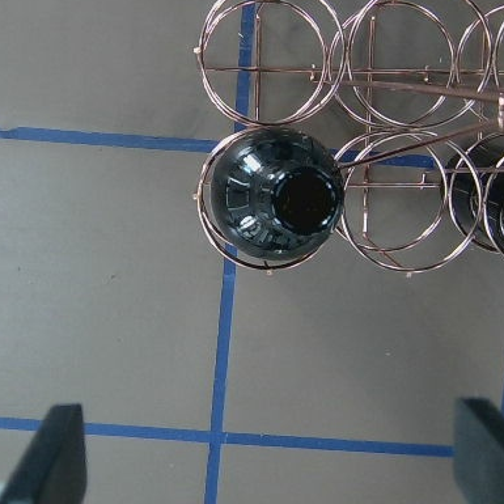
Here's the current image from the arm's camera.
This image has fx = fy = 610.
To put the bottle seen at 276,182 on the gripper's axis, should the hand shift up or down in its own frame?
up

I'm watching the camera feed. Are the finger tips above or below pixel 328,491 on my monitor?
above

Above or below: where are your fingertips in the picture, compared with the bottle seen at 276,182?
below

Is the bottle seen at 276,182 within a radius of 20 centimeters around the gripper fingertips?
yes

